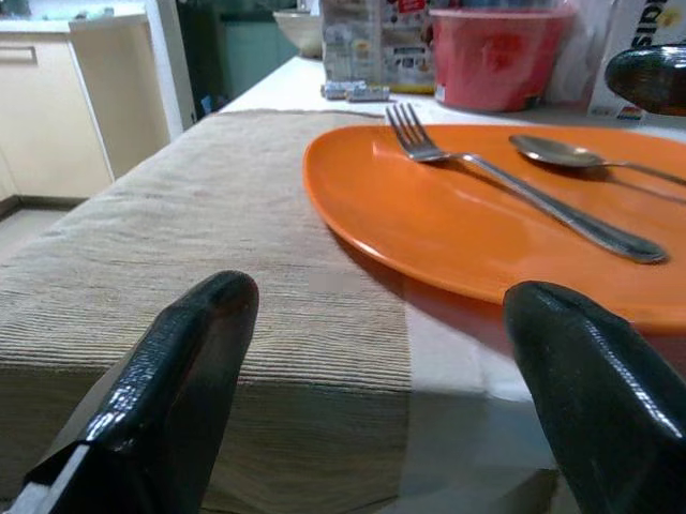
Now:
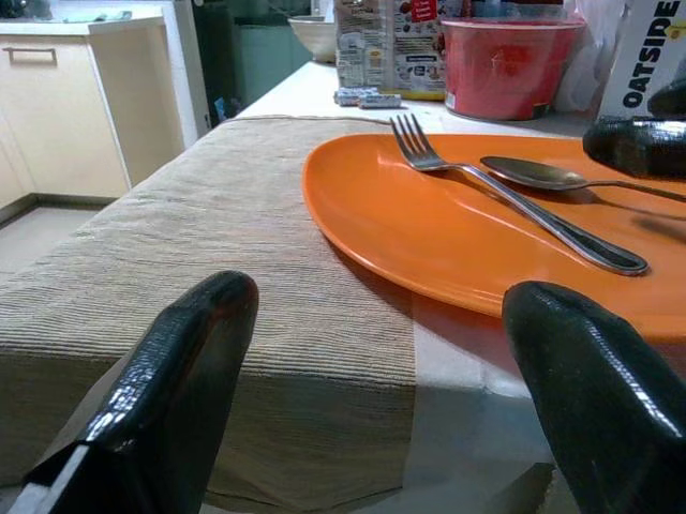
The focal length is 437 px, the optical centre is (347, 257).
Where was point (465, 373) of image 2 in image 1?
[463, 375]
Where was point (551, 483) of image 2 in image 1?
[555, 491]
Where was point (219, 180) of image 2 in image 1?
[200, 175]
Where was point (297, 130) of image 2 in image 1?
[282, 123]
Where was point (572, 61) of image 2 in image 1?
[563, 51]
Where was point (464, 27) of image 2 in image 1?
[454, 16]
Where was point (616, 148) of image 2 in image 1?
moved
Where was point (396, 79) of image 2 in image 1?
[383, 72]
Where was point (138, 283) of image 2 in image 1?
[111, 285]
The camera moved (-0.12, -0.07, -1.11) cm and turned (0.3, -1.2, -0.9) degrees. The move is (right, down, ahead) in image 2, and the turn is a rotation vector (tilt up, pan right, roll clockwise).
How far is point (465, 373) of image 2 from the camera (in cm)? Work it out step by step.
Same point in image 1: (463, 375)
Lens distortion: small
Corrected for the turn = (463, 375) rotated by (-0.3, 1.2, 0.9) degrees = (471, 380)
Shift in y = 380 - 373 = 7 px, too small to triangulate
Depth by eye ≈ 14.2 cm
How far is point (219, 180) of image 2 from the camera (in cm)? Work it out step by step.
Same point in image 1: (200, 175)
Lens distortion: small
Corrected for the turn = (200, 175) rotated by (-0.3, 1.2, 0.9) degrees = (212, 176)
Shift in x = 212 - 219 = -7 px, too small to triangulate
Depth by eye ≈ 27.8 cm
